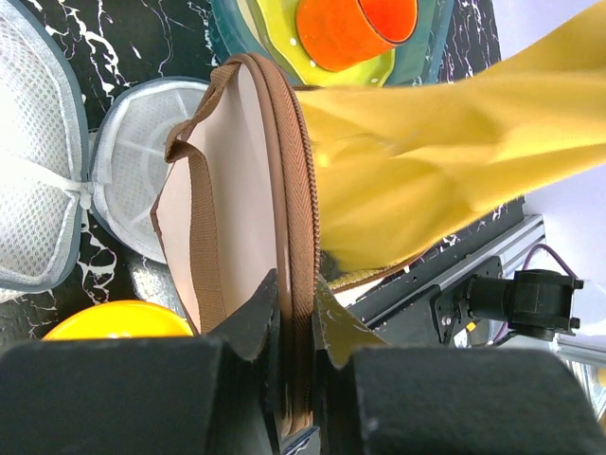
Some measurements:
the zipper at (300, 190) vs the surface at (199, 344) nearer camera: the surface at (199, 344)
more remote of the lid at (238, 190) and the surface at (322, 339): the lid at (238, 190)
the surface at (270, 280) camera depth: 0.126 metres
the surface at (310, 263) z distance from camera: 0.100 metres
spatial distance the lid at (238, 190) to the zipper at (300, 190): 0.048 metres
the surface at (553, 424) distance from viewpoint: 0.030 metres
